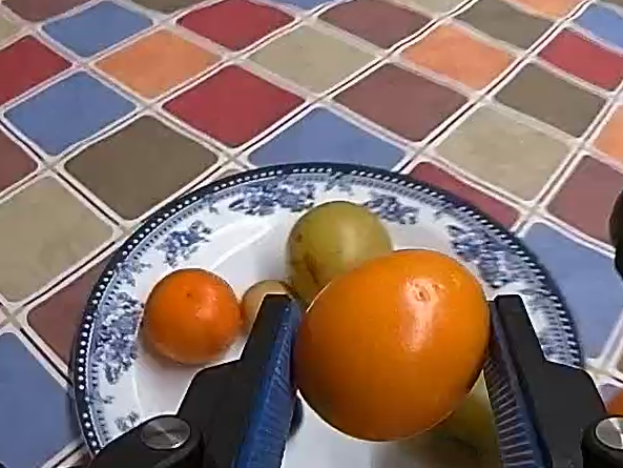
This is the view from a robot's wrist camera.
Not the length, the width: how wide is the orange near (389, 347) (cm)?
That'd be about 3.1 centimeters.
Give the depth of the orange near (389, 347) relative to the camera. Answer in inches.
I'd estimate 4.0 inches.
